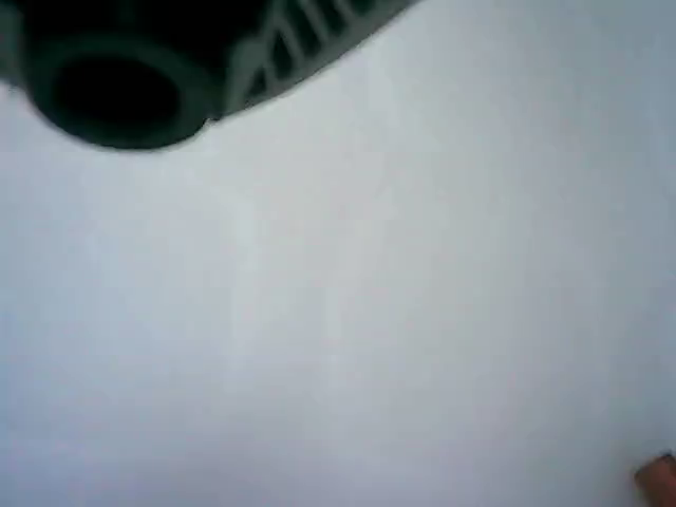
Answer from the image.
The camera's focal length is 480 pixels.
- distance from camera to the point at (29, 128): 19.9 centimeters
